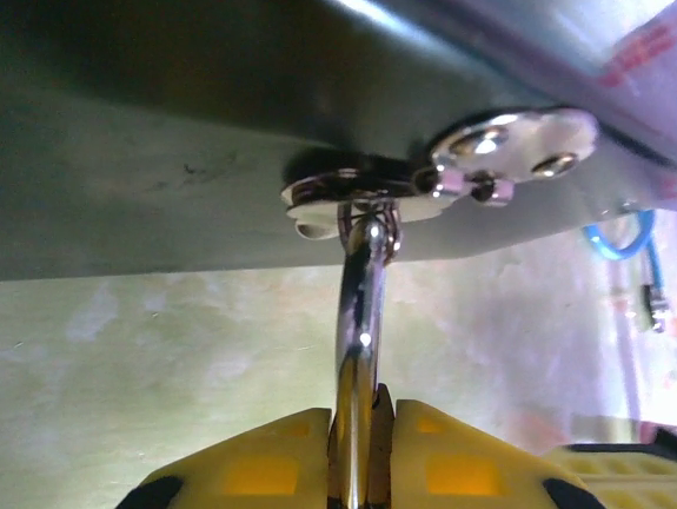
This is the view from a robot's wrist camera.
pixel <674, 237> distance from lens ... 52.6 centimetres
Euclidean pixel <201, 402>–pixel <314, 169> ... 8.6 centimetres
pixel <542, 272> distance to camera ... 27.6 centimetres
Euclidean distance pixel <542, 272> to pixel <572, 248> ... 5.5 centimetres
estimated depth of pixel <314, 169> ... 6.7 centimetres
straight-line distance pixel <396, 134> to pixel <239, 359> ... 9.5 centimetres
